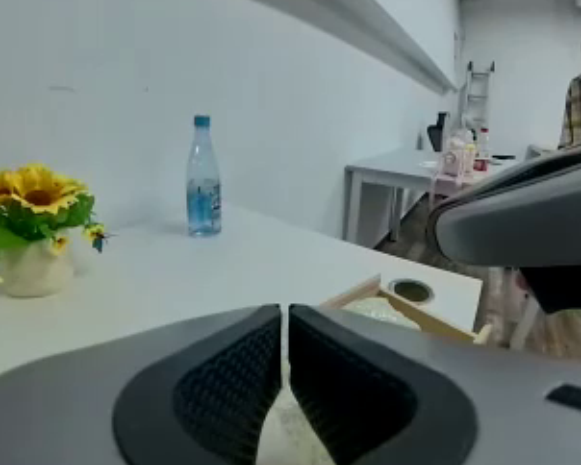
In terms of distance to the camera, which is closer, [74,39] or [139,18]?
[74,39]

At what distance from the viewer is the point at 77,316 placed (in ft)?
1.02

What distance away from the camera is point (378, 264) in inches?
18.67

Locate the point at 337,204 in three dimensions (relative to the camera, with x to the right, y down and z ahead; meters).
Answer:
(0.225, -0.129, 1.372)

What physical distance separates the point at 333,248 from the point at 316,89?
0.71m

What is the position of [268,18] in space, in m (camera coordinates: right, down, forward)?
(-0.063, -0.607, 0.681)

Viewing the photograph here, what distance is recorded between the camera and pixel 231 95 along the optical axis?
26.67 inches

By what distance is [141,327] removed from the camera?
0.32 meters

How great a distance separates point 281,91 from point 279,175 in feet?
0.91

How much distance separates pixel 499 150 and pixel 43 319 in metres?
4.87

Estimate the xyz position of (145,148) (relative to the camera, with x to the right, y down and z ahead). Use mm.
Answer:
(-302, -164, 544)

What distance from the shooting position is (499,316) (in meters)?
1.44

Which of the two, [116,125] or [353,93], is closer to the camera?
[116,125]

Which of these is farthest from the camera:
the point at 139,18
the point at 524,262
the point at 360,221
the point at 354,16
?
the point at 360,221

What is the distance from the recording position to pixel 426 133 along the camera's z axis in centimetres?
274.1

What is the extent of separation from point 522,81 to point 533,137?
31.93 inches

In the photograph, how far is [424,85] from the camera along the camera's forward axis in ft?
7.61

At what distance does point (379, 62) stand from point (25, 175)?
1639mm

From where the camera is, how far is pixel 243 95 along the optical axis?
709mm

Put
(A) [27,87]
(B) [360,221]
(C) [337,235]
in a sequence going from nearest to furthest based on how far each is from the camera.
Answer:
(A) [27,87], (C) [337,235], (B) [360,221]

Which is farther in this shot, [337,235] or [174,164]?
[337,235]

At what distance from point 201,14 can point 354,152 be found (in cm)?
101.8

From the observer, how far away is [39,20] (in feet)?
0.97
